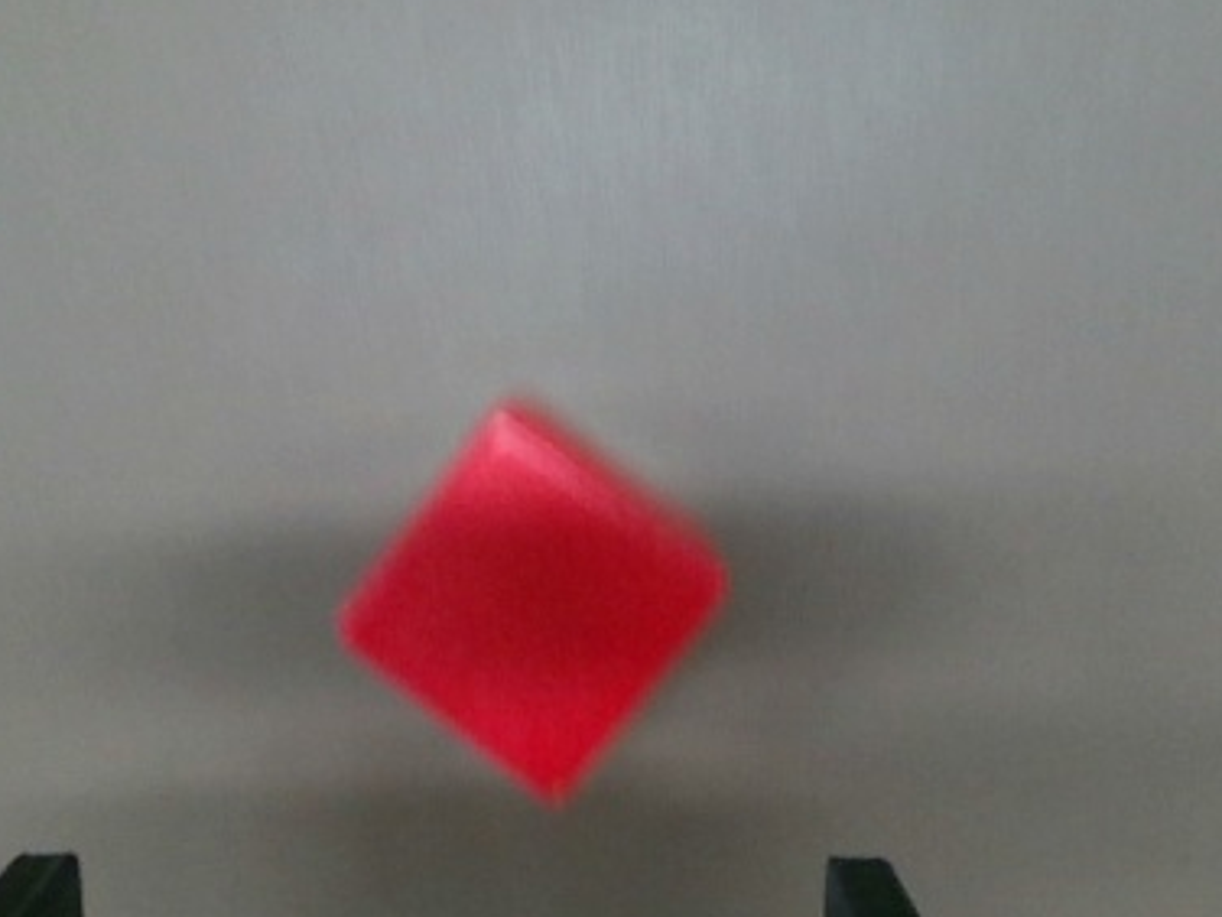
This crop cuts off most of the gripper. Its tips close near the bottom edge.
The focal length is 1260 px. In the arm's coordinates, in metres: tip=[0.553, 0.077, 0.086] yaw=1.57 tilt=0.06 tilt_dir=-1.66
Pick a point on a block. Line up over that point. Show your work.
Block: pixel (534, 599)
Spot straight below the gripper: (493, 757)
Error right in the picture: about 0.008 m
Error up in the picture: about 0.027 m
Picture right, in the arm's axes = (cos(yaw), sin(yaw)) = (cos(1.57), sin(1.57)) = (0.001, 1.000)
Picture up, in the arm's axes = (-sin(yaw), cos(yaw)) = (-1.000, 0.001)
Move = error right * picture right + error up * picture up = 0.008 * (0.001, 1.000) + 0.027 * (-1.000, 0.001) = (-0.027, 0.008) m
Target = tip + move = (0.553, 0.077) + (-0.027, 0.008) = (0.526, 0.085) m
Length of the move = sqrt((-0.027)^2 + 0.008^2) = 0.028 m
Already lined up (within 0.02 m)? 0.028 >= 0.02, so no
